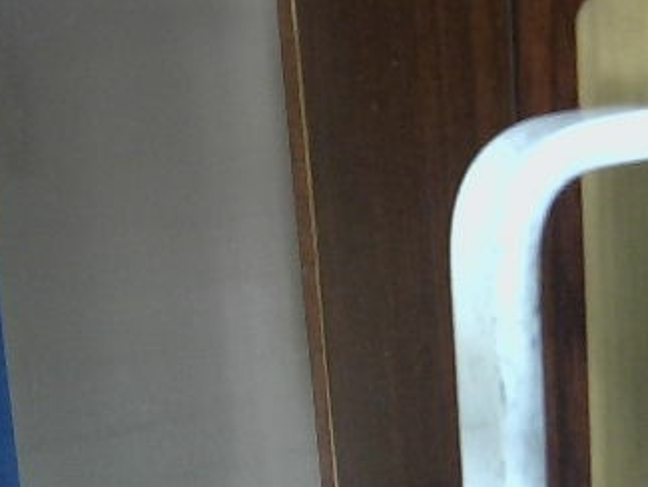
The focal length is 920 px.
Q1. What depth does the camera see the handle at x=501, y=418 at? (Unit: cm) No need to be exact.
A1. Maybe 14 centimetres.

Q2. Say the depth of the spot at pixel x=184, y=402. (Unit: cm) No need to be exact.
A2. 28 centimetres from the camera.

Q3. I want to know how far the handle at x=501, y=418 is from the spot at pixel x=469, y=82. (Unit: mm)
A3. The distance is about 82 millimetres.

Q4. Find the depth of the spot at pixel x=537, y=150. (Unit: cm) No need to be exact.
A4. Somewhere near 13 centimetres.

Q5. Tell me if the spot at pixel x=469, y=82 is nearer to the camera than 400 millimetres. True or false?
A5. true

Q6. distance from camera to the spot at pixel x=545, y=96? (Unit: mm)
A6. The camera is 173 millimetres from the spot at pixel x=545, y=96.

